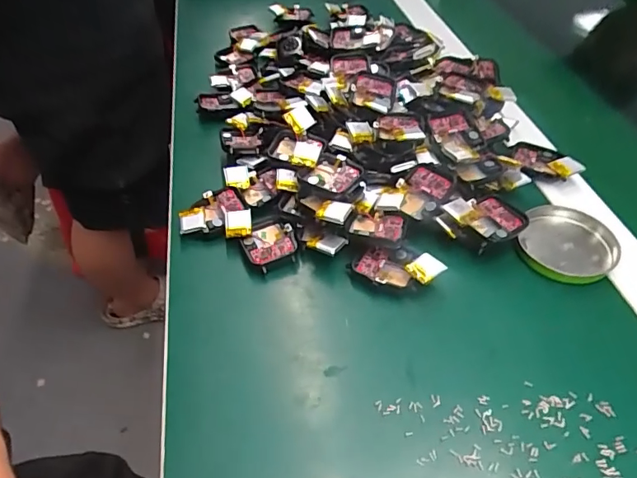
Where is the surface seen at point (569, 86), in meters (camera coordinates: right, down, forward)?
(0.617, -0.377, 1.208)

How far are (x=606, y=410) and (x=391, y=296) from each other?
0.428 feet

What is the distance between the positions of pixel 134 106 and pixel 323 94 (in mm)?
325

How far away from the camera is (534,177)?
390 millimetres

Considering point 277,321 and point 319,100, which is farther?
point 319,100

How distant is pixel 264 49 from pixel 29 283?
1.061m

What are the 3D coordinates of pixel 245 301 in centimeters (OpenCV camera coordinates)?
(-4.9, 4.1, 31.6)

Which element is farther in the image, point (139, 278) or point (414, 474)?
point (139, 278)

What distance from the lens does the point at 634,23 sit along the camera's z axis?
1.137m

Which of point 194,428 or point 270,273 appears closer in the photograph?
point 194,428

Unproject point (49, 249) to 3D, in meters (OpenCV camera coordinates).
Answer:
(-0.715, 0.027, 1.226)

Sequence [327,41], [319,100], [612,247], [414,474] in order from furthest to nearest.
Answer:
[327,41]
[319,100]
[612,247]
[414,474]

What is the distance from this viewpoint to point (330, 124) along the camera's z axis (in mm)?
390

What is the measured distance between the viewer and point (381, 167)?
35.6 centimetres

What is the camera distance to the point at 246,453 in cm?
24.9

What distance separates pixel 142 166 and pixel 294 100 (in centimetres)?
33.9

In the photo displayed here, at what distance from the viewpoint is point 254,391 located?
0.271m

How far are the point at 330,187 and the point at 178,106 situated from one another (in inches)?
8.61

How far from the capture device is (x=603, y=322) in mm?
308

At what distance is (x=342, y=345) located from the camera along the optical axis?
29.1 cm

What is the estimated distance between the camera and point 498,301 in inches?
12.47

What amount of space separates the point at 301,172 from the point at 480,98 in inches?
6.52

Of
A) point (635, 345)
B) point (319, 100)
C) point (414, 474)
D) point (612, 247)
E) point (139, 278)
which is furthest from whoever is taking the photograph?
point (139, 278)
